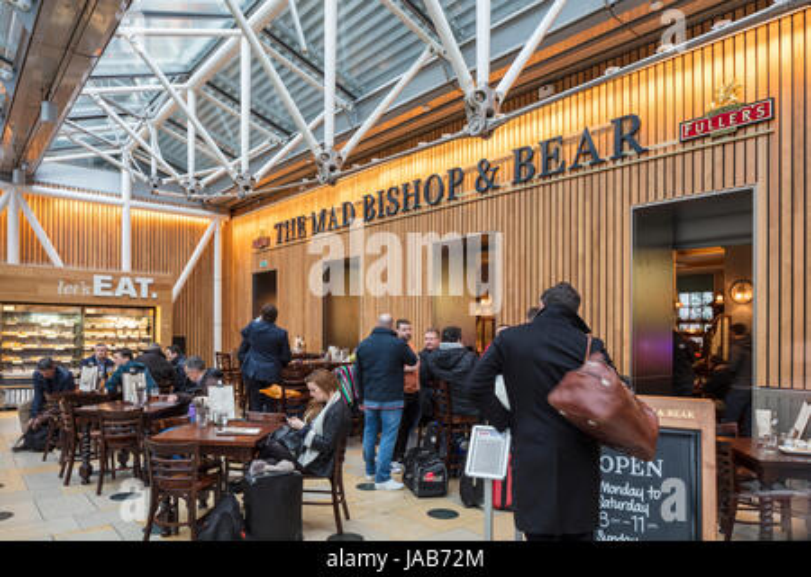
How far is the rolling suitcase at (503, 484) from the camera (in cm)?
392.2
